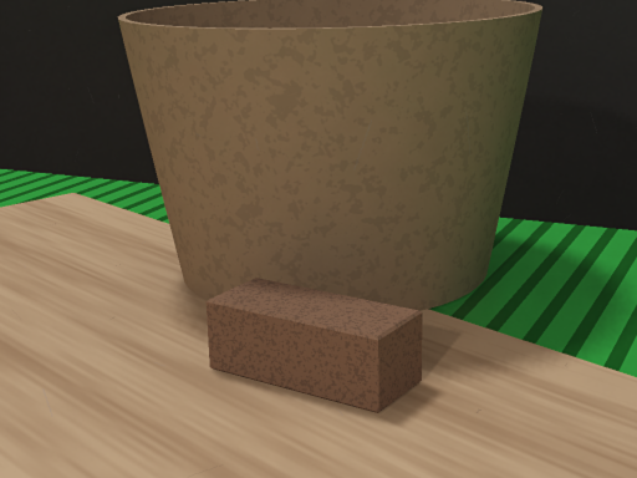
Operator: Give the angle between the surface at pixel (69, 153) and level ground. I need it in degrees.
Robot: ~90°.
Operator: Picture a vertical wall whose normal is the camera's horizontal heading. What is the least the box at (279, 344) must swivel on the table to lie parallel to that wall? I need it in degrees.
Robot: ~34°.
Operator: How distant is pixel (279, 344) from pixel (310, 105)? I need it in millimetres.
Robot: ~77 millimeters.
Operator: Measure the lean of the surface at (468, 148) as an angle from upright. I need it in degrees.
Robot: ~10°.
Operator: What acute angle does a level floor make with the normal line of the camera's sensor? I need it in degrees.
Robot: ~16°.
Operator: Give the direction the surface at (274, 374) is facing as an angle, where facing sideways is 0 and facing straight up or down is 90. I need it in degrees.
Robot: ~0°.
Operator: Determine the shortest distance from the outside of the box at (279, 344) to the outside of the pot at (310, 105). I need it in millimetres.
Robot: ~19 millimeters.
